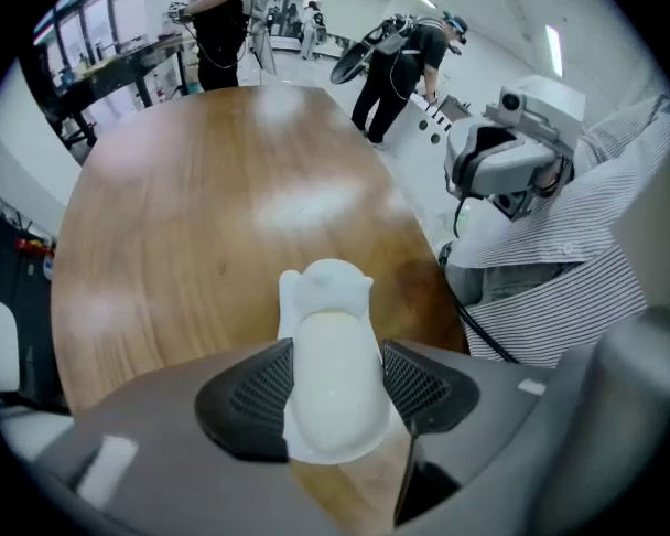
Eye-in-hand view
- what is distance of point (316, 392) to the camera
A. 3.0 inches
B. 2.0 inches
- A. 3.0 inches
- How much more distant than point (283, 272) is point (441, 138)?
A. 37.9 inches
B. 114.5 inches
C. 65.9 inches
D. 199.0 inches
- A. 37.9 inches
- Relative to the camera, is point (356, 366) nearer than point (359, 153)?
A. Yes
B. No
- A. Yes
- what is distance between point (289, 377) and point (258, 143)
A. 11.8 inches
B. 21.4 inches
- A. 11.8 inches
